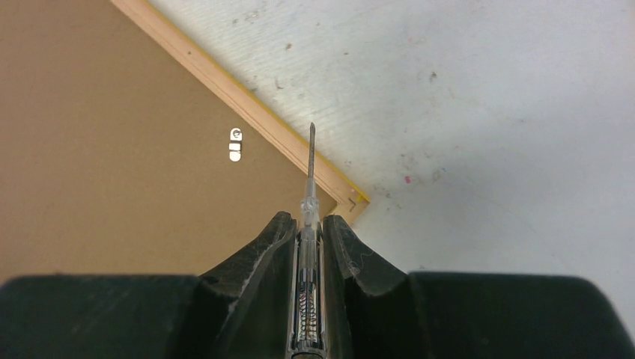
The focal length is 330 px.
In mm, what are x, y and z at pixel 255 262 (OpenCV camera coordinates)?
(-16, 22, 86)

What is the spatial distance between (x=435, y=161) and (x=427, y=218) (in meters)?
0.04

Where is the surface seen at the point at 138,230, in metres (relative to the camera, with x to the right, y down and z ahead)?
(-0.144, 0.042, 0.262)

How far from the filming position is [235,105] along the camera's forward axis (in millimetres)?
246

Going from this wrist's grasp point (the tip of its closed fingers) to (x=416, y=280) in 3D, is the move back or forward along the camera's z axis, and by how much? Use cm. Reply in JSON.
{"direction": "back", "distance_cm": 11.6}

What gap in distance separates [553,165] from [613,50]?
0.268 ft

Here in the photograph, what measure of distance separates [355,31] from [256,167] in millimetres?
122

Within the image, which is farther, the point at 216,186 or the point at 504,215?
the point at 216,186

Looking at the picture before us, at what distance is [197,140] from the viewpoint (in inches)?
9.93

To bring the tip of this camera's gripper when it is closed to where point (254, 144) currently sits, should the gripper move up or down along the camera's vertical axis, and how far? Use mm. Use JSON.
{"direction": "up", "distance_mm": 44}

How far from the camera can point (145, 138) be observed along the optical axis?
254 millimetres

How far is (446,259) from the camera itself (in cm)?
23.6

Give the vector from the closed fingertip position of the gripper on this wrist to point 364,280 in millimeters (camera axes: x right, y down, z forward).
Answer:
(14, 4, -77)

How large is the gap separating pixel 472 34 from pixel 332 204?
15.3 cm

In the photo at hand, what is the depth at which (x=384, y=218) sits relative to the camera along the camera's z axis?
240 millimetres

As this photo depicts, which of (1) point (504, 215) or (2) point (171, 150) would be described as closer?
(1) point (504, 215)

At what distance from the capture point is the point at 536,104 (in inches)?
8.61

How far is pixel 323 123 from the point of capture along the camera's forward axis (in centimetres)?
24.0

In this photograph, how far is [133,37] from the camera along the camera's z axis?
0.25 m

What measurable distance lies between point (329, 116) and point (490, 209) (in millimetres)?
133

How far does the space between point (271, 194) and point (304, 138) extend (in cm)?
5.0

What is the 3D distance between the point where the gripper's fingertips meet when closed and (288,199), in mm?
101

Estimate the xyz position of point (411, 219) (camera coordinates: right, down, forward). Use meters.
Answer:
(0.070, 0.030, 0.237)

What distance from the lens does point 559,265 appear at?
8.89 inches
